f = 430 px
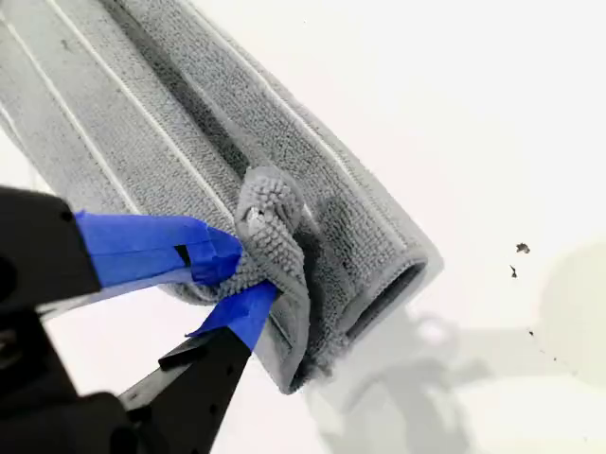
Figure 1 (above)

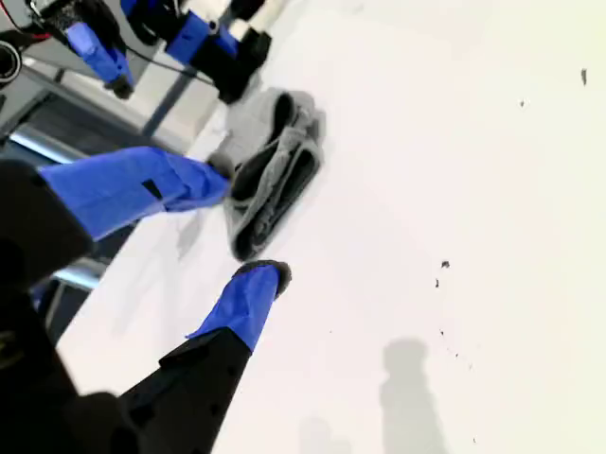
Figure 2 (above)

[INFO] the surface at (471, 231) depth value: 16.5 cm
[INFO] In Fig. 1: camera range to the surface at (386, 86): 15.4 cm
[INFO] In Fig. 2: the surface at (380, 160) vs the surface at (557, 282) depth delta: 10.6 cm
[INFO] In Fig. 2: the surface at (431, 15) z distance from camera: 26.2 cm
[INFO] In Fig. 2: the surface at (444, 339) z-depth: 15.4 cm
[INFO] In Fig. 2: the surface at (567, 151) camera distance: 14.5 cm
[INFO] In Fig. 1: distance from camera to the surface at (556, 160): 12.8 cm
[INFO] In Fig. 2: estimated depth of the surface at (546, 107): 16.1 cm
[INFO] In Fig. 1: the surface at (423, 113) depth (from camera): 14.9 cm
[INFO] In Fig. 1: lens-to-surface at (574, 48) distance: 12.1 cm
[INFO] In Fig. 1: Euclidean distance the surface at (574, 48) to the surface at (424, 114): 4.6 cm
